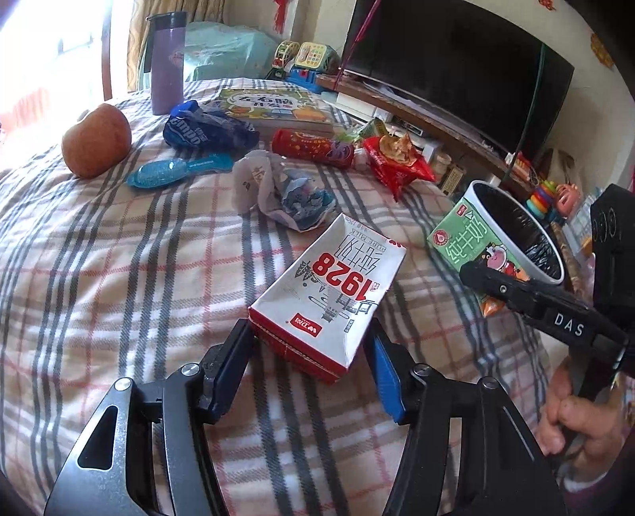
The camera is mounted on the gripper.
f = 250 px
Q1. Does a 90 millimetres opening suffice to grasp the red-and-white milk carton @ 333,286 across its width?
[a] No [b] Yes
A1. [b]

Q2. I'm trying to tell which is farther from the camera, the green carton @ 464,242 or the book.
[a] the book [b] the green carton
A2. [a]

Q3. How far do you reckon the blue brush @ 179,171 is from the book @ 266,105?
[a] 123 millimetres [b] 304 millimetres [c] 193 millimetres
A3. [c]

Q4. Figure out whether the crumpled wrapper @ 286,191 or the blue brush is nearer the camera.
[a] the blue brush [b] the crumpled wrapper
A4. [b]

Q5. Depth check: which is nearer the camera, the blue wrapper @ 206,131 or the red tube?
[a] the red tube [b] the blue wrapper
A5. [b]

Q6. whats closer to the camera the red-and-white milk carton @ 333,286 or the red snack bag
[a] the red-and-white milk carton [b] the red snack bag
A6. [a]

